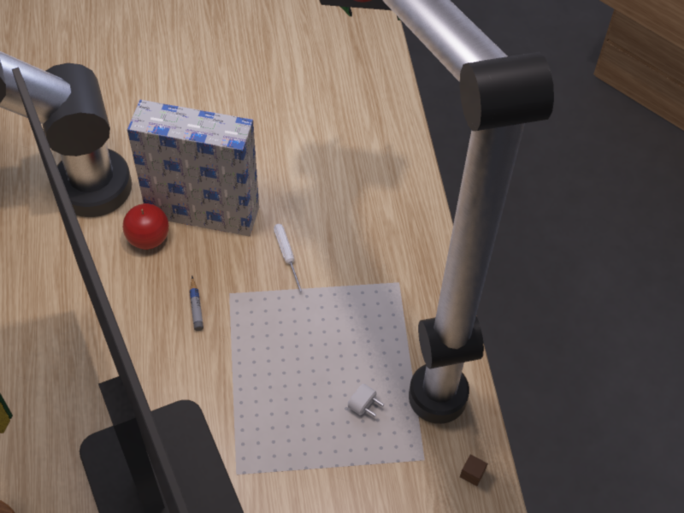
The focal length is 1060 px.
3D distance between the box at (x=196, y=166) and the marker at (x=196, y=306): 0.20 m
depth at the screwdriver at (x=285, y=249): 1.58 m
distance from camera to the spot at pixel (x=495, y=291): 2.50 m
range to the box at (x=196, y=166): 1.49 m
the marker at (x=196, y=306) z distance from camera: 1.52 m
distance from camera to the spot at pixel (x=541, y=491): 2.23 m
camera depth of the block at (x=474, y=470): 1.38 m
